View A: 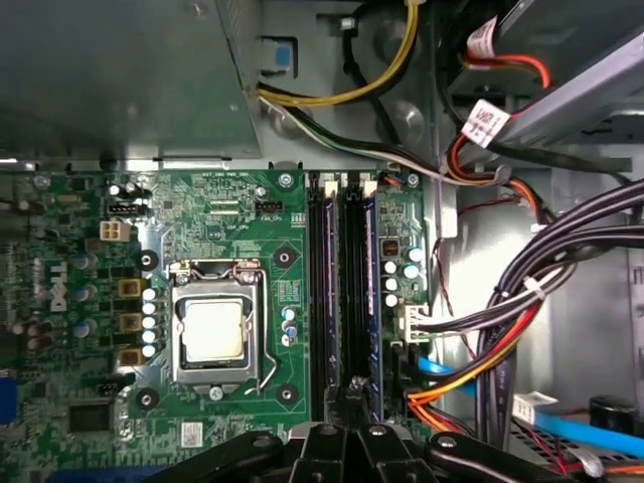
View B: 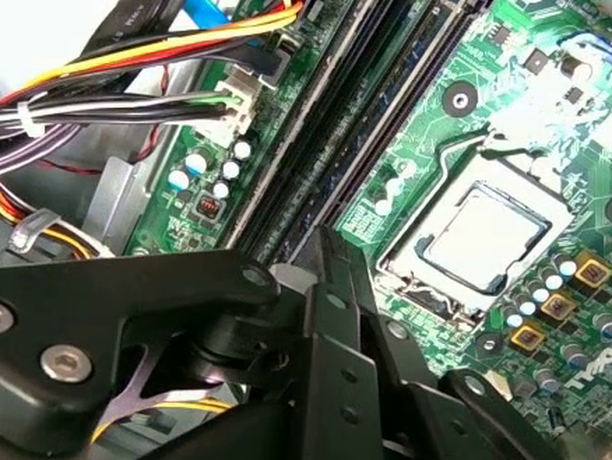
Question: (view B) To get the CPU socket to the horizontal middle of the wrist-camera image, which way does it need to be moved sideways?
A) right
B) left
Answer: B

